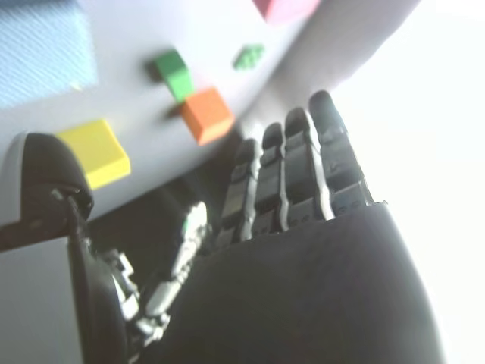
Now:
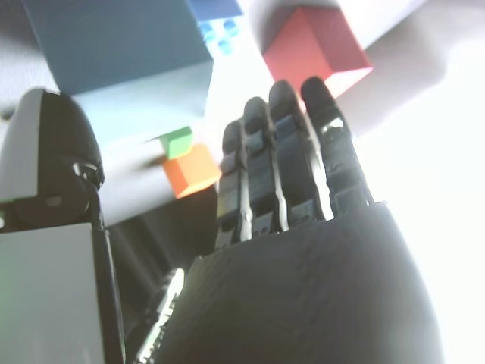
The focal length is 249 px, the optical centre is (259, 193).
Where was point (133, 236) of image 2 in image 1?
[180, 196]
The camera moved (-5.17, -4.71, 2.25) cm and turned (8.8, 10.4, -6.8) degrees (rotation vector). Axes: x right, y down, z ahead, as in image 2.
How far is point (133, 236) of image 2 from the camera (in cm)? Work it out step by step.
In image 1: (180, 196)
Lens distortion: small
With the camera's turn undone = (180, 196) rotated by (-8.8, -10.4, 6.8) degrees = (123, 223)
Disparity in y = 223 - 236 = -13 px
Pixels from centre = 223 - 193 = 30 px
Depth = (focal length * move down - pixels from centre * move ahead) / disparity = (249 * (-4.71) - 30 * 2.25) / (-13) = (-1172.79 - 67.5) / (-13) = -1240.29 / (-13) = 95.4 cm
